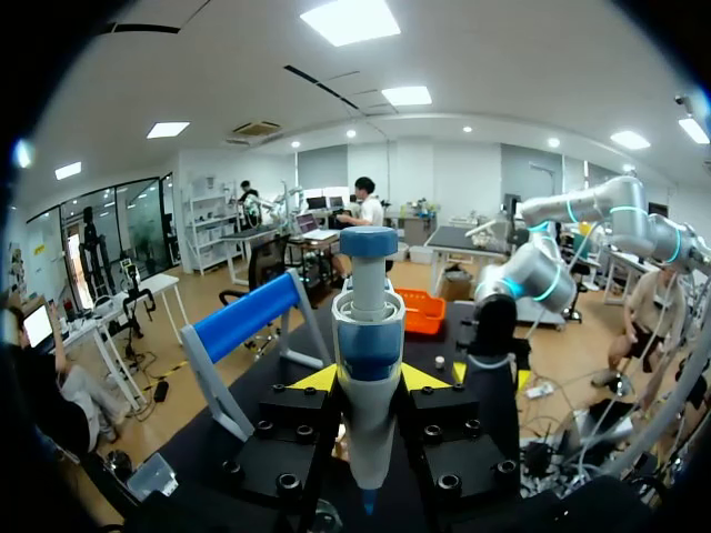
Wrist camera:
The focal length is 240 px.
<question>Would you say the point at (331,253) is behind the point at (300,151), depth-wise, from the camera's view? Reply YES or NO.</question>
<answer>NO</answer>
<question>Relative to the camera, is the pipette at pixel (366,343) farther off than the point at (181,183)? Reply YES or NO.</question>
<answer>NO</answer>
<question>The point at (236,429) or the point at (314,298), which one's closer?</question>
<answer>the point at (236,429)</answer>
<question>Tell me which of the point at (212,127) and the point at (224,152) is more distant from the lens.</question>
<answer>the point at (224,152)</answer>
